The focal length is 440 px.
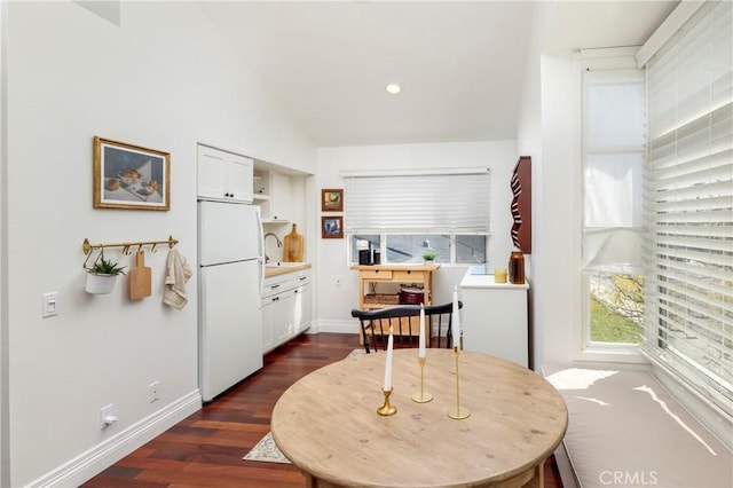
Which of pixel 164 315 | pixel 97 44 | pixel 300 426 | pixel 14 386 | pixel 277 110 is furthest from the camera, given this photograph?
pixel 277 110

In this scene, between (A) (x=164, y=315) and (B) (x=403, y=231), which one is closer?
(A) (x=164, y=315)

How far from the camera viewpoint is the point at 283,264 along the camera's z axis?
5.46m

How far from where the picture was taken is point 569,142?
2.62 metres

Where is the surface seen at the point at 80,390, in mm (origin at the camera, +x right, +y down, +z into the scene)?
(-1542, 788, 2357)

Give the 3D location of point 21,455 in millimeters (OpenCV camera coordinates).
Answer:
(-1612, 986, 2039)

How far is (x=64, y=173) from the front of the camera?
226cm

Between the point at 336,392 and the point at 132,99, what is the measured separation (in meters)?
2.25

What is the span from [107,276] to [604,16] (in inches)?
114

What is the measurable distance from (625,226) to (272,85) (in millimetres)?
3384

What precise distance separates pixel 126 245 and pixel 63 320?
544 mm

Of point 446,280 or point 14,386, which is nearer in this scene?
point 14,386

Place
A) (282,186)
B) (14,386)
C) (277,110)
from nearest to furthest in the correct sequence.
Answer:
1. (14,386)
2. (277,110)
3. (282,186)

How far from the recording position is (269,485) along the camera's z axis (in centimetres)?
230

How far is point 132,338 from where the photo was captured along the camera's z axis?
272 centimetres

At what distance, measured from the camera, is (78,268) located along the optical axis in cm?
234

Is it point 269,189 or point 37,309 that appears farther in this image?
point 269,189

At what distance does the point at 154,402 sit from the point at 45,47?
7.08ft

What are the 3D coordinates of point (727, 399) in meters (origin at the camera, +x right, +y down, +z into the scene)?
(1.36, 0.59, 1.65)

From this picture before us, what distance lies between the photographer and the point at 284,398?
1.58 meters

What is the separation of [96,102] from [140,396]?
5.89 ft

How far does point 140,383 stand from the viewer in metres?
2.77

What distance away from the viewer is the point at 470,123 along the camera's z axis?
4.92 meters
